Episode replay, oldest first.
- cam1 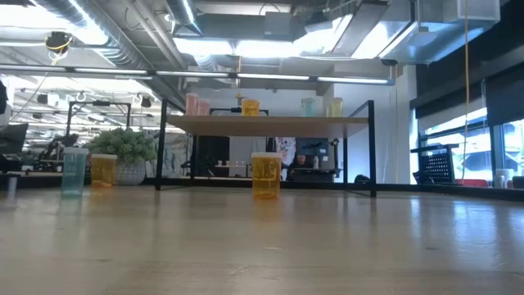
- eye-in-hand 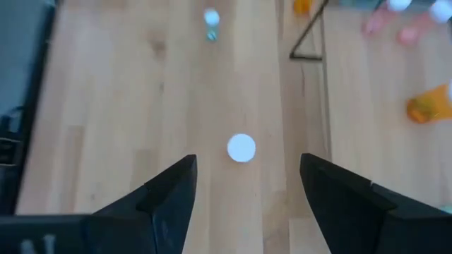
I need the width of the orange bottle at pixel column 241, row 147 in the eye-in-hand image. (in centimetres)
4.5

